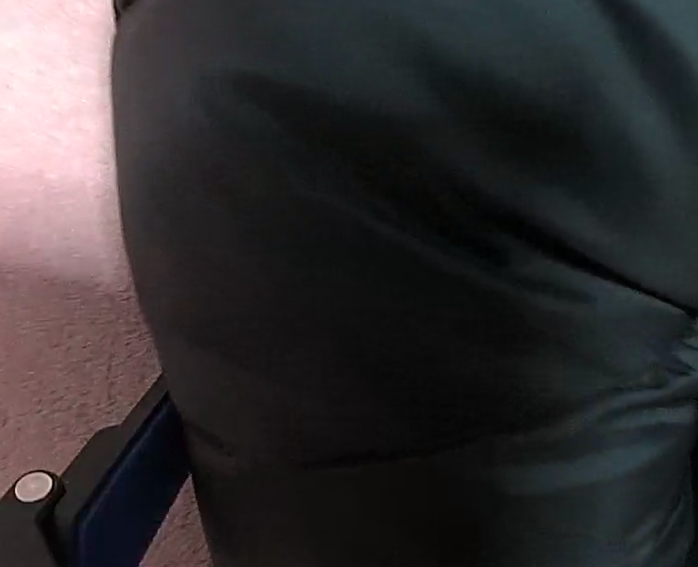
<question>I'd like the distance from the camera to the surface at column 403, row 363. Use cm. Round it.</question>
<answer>I'd estimate 8 cm.</answer>
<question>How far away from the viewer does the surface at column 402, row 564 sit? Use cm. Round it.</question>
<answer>Its depth is about 8 cm.</answer>
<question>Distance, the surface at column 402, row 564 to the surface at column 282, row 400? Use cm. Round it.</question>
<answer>3 cm</answer>
